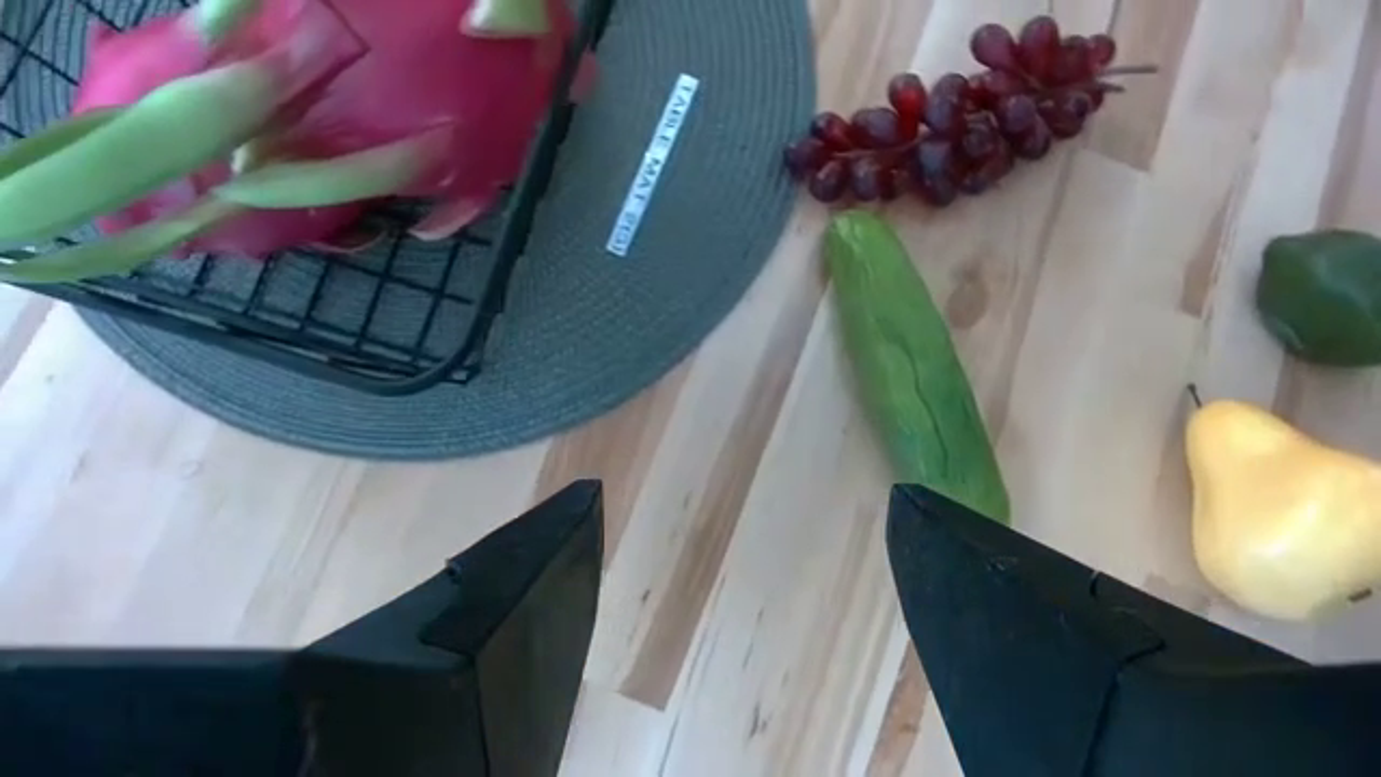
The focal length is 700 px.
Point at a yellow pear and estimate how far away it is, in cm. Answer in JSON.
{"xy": [1287, 493], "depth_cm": 26.4}
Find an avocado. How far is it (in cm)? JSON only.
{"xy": [1321, 266], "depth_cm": 30.1}
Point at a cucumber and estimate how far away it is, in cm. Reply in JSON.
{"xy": [898, 346], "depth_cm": 28.6}
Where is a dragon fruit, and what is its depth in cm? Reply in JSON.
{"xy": [270, 111], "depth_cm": 17.9}
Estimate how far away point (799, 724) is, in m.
0.291
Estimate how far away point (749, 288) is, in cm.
32.0
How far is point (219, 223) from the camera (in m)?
0.186
